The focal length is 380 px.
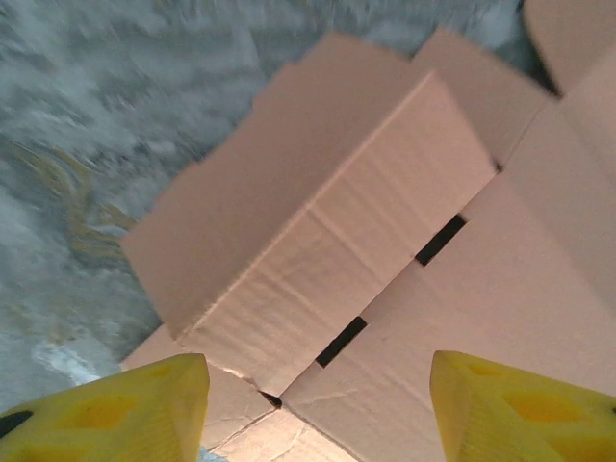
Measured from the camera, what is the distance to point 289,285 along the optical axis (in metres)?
0.105

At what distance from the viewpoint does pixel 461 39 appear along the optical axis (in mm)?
133

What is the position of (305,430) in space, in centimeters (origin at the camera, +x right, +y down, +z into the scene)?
(-0.2, 6.7, 12.6)

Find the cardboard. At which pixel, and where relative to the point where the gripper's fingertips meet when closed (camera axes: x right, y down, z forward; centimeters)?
[384, 240], offset (2.0, -3.3, 1.7)

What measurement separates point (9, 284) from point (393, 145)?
4.97 inches

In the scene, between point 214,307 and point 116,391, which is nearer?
point 116,391

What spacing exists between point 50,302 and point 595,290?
18.8cm

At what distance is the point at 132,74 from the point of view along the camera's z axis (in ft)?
0.384

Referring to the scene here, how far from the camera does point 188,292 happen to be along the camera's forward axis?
0.101 metres

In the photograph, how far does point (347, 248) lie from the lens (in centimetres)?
10.7

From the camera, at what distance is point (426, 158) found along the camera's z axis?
105 millimetres

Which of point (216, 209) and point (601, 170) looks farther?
point (601, 170)

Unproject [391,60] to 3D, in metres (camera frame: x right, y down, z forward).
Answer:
(0.022, -0.048, 0.105)

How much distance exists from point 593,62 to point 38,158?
19.3 centimetres

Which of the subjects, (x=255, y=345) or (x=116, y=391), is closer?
(x=116, y=391)

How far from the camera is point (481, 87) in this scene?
0.131 m

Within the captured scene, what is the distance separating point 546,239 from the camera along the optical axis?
0.127m

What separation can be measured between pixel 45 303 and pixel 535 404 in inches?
5.49
